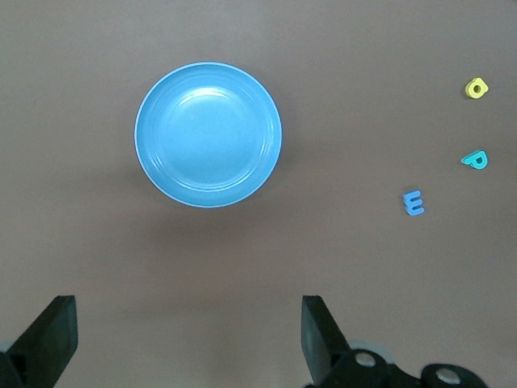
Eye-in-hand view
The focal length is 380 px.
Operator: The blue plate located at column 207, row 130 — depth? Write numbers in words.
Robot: Fifty-three centimetres
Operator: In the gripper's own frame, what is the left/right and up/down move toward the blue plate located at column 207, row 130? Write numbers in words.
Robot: Zero centimetres right; seven centimetres up
